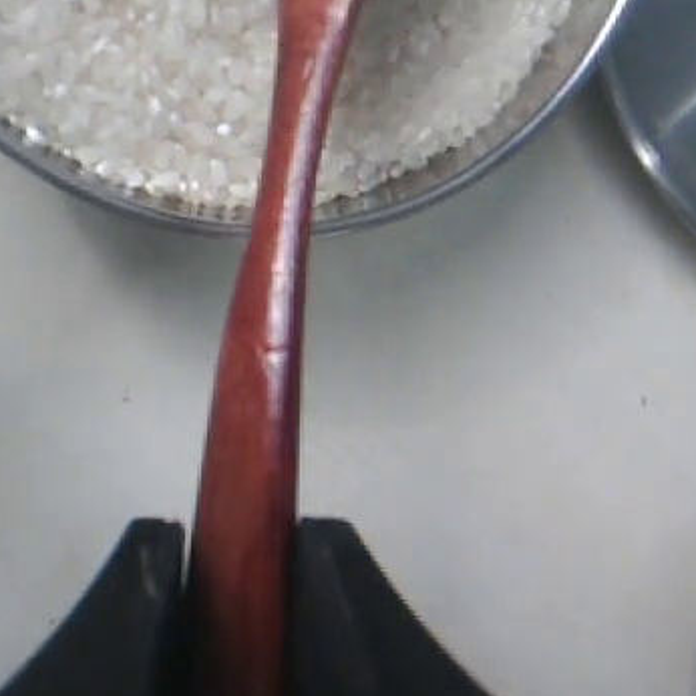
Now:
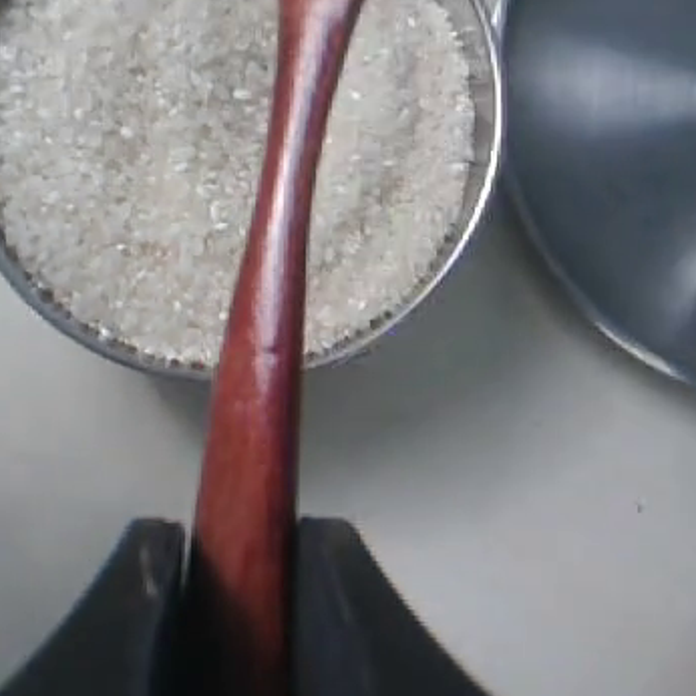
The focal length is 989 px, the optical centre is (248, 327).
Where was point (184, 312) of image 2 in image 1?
[163, 117]
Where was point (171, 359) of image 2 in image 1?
[135, 186]
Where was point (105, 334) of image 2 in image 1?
[33, 137]
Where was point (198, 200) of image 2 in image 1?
out of view
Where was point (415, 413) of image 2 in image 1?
[404, 274]
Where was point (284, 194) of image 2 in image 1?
moved
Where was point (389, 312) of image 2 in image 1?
[454, 149]
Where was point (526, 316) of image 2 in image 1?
[552, 161]
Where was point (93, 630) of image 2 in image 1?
on the gripper
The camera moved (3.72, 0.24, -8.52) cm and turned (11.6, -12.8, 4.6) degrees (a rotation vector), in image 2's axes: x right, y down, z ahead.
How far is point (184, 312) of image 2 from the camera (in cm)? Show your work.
In image 1: (163, 117)
Lens distortion: small
Corrected for the turn = (163, 117) rotated by (-11.6, 12.8, -4.6) degrees = (377, 319)
Parallax in x = 377 - 184 = 193 px
Pixels from centre = 377 - 248 = 129 px
Depth = (focal length × move right - pixels from centre × move ahead) / parallax = (989 × 3.72 - 129 × (-8.52)) / 193 = (3679.08 - (-1099.08)) / 193 = 4778.16 / 193 = 24.8 cm
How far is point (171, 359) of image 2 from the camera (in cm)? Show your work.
In image 1: (135, 186)
Lens distortion: small
Corrected for the turn = (135, 186) rotated by (-11.6, 12.8, -4.6) degrees = (355, 388)
Parallax in x = 355 - 171 = 184 px
Pixels from centre = 355 - 248 = 107 px
Depth = (focal length × move right - pixels from centre × move ahead) / parallax = (989 × 3.72 - 107 × (-8.52)) / 184 = (3679.08 - (-911.64)) / 184 = 4590.72 / 184 = 24.9 cm
